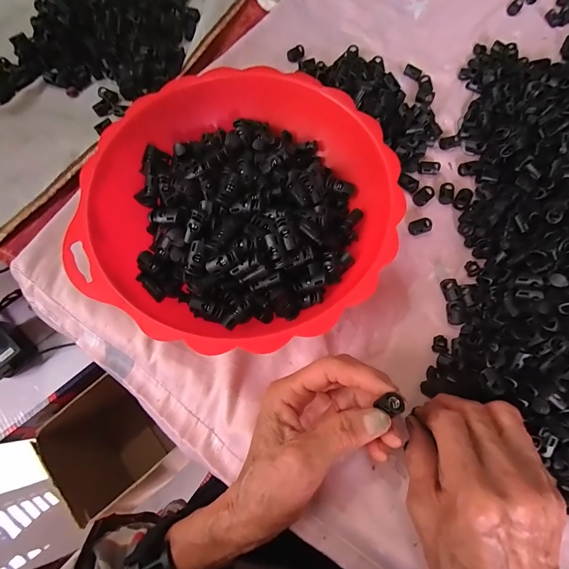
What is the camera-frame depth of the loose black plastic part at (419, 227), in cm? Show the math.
Opposite edges: (408, 230), (432, 222)
Actual span parallel to the image plane ~ 2.4 cm
Span in pixels = sqrt((432 - 408)**2 + (230 - 222)**2) = 25 px
Focal length ~ 330 px
Depth = focal length * actual span / span in pixels = 330 * 2.4 / 25 = 31.7 cm
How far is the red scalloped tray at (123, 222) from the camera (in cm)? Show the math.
Opposite edges: (74, 213), (405, 213)
Actual span parallel to the image plane ~ 29.0 cm
Span in pixels = 405 - 74 = 331 px
Depth = focal length * actual span / span in pixels = 330 * 29.0 / 331 = 28.9 cm
